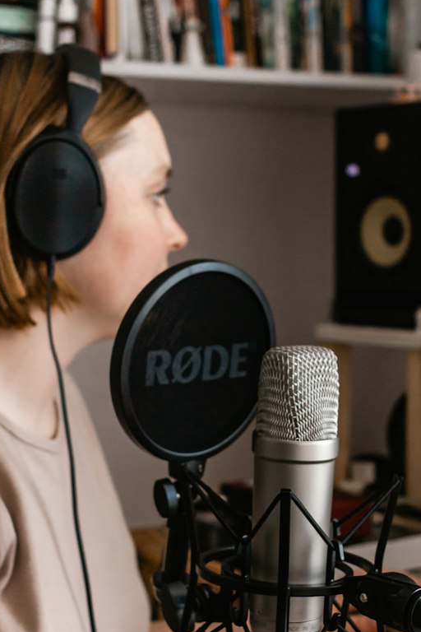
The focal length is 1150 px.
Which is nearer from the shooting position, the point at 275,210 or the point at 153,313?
the point at 153,313

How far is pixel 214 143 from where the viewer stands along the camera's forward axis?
2.02m

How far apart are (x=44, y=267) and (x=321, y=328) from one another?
0.81 meters

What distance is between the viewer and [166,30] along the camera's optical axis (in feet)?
5.69

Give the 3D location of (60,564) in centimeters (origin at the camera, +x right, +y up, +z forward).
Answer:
(-14, -23, 105)

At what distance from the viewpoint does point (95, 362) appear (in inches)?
76.0

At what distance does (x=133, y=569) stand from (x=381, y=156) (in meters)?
0.75

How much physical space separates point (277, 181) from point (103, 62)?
1.83 ft

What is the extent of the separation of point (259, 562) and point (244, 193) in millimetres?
1549

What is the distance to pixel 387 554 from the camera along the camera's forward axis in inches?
51.6

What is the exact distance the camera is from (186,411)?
680 millimetres

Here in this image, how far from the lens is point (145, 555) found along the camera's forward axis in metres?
1.61

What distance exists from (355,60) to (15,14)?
0.59m

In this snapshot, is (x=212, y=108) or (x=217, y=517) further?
(x=212, y=108)

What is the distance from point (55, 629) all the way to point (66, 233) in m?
0.35

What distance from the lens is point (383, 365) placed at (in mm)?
2089

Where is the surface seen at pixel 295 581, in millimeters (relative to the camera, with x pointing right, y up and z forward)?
(40, -124, 534)

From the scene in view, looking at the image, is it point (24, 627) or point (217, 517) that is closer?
point (217, 517)

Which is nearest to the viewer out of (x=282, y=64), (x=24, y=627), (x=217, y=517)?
(x=217, y=517)

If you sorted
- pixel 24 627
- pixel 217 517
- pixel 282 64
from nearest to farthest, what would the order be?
pixel 217 517 < pixel 24 627 < pixel 282 64

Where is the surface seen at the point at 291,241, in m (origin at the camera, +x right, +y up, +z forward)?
(0.15, 0.14, 2.11)

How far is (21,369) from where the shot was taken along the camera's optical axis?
1.10 meters

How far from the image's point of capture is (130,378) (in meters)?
0.65
